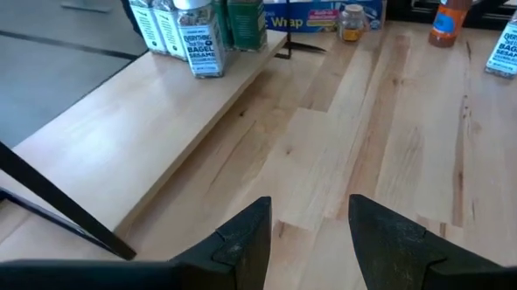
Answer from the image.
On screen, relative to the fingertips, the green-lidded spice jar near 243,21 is higher.
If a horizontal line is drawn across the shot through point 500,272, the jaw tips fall above it.
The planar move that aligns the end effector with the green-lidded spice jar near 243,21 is 6.5 cm left and 10.4 cm up.
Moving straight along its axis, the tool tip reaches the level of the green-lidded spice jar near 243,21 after 34.2 cm.
